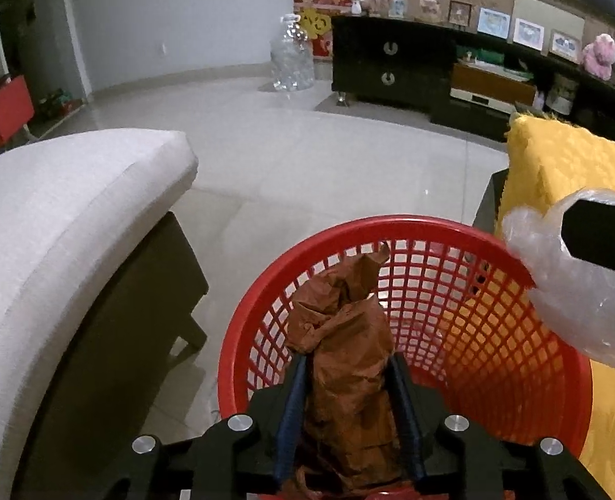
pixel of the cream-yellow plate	not in this picture
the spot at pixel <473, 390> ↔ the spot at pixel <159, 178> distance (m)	0.38
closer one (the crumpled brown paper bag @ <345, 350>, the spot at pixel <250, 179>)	crumpled brown paper bag @ <345, 350>
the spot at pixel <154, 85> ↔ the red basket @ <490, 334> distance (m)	2.78
